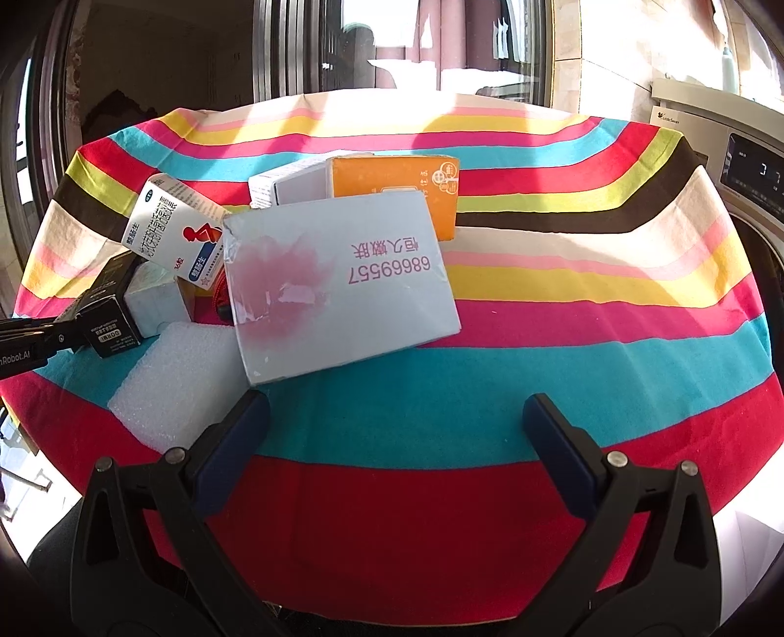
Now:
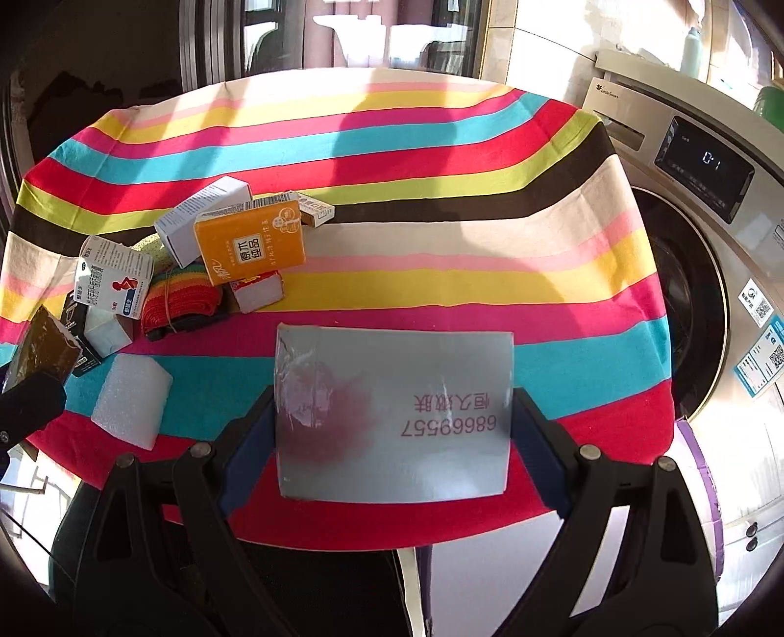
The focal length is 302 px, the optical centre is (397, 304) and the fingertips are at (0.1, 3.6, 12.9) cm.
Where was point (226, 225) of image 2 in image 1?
[376, 165]
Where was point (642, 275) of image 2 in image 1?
[742, 275]
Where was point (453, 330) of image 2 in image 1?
[612, 322]
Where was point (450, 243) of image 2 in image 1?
[573, 250]
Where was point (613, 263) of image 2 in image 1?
[715, 268]
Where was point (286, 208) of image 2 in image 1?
[447, 163]
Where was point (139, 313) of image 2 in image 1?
[212, 280]
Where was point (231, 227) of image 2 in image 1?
[381, 169]
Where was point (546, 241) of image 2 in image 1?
[652, 253]
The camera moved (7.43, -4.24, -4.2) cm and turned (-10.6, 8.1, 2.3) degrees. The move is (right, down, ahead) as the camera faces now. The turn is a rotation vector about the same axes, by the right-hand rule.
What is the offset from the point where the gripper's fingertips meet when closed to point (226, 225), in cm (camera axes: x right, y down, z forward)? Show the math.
In image 1: (376, 165)
Lens distortion: large, but it has little effect on this depth
With the camera's turn undone = (376, 165) rotated by (10.6, -8.1, -2.3) degrees = (320, 88)
Disparity in y = 88 − 225 = -137 px
Pixels from centre = 88 − 304 = -216 px
Depth = (focal length × move down − pixels from centre × move ahead) / disparity = (302 × (-4.24) − (-216) × (-4.2)) / (-137) = (-1280.48 − 907.2) / (-137) = -2187.68 / (-137) = 16.0 cm
Right of the camera ≈ -10.5 cm
Down from the camera ≈ -4.9 cm
From the fingertips = (right, down, depth) − fingertips = (-10.5, -4.9, 16.0) − (0.1, 3.6, 12.9) = (-10.6, -8.5, 3.1) cm
Between the fingers? no
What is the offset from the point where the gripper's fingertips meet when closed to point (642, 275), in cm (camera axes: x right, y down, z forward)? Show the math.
In image 1: (742, 275)
Lens distortion: too large to triangulate
Depth ≈ 21.5 cm
Right of the camera ≈ 23.3 cm
Down from the camera ≈ -2.8 cm
From the fingertips = (right, down, depth) − fingertips = (23.3, -2.8, 21.5) − (0.1, 3.6, 12.9) = (23.2, -6.4, 8.6) cm
Between the fingers? no
